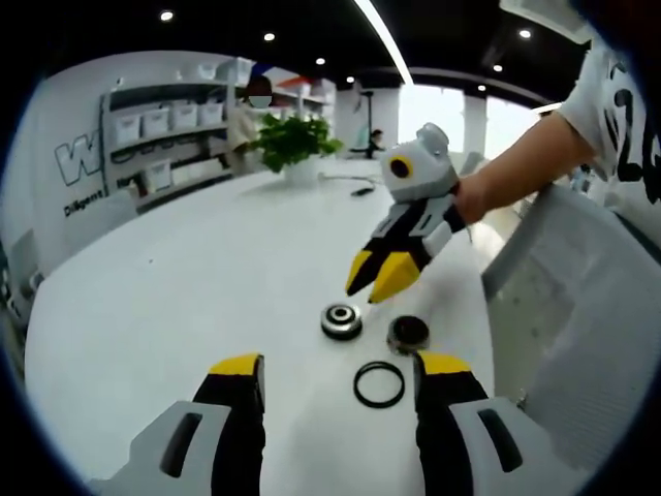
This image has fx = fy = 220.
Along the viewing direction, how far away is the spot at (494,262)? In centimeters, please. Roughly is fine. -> ~29 centimeters
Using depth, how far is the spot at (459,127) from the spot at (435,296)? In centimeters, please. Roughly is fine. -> ~522 centimeters
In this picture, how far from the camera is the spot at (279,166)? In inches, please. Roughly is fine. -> ~31 inches
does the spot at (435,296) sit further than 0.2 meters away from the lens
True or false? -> true
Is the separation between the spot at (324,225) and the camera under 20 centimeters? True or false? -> false
